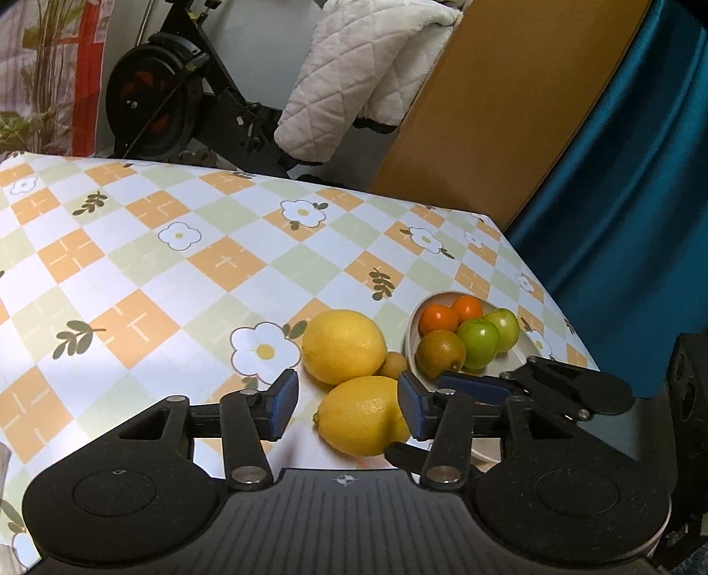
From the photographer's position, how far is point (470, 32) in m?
0.42

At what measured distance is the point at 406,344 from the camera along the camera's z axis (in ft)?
0.89

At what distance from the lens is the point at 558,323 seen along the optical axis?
1.524 feet

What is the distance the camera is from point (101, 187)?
28.5 cm

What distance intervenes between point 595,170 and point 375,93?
0.53 metres

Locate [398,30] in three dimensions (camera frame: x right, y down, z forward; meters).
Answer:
(0.111, -0.578, 0.533)

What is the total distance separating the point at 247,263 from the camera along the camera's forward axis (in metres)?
0.30

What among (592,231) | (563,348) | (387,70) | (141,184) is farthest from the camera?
(387,70)

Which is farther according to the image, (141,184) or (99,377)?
(141,184)

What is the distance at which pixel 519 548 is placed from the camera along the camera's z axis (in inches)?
1.46

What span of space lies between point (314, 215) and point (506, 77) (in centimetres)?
46.0

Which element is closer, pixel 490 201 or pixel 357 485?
pixel 357 485

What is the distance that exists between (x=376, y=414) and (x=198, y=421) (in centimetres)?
11.5

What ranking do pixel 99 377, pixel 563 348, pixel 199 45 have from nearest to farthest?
pixel 99 377 < pixel 563 348 < pixel 199 45

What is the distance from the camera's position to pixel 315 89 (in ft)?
2.10

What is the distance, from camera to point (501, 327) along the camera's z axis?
1.043 ft

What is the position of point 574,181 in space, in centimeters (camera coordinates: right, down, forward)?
(47.3, -24.5, 53.8)

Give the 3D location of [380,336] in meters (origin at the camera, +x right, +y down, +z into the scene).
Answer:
(0.025, 0.027, 0.242)

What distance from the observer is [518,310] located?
43.6 cm

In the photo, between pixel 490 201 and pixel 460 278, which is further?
pixel 490 201

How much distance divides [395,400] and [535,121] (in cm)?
61.3

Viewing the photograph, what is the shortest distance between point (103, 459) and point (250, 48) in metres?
1.37

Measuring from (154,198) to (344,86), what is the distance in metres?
0.52
